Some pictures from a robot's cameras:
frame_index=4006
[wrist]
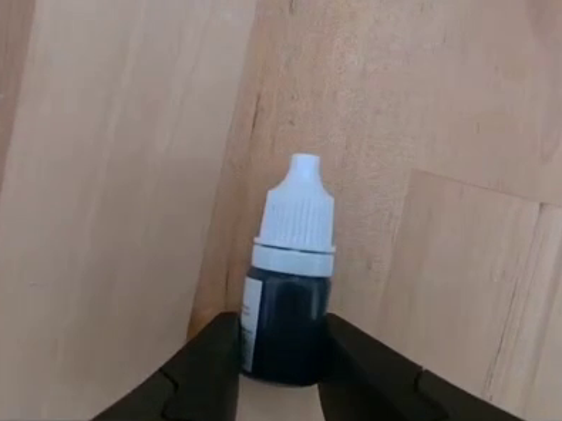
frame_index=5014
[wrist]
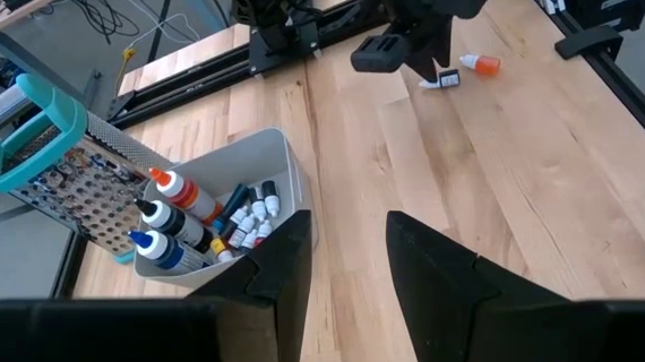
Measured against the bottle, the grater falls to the left in the image.
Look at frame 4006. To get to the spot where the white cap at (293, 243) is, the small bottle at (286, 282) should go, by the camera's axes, 2 mm to the right, 8 mm up and 1 mm forward.
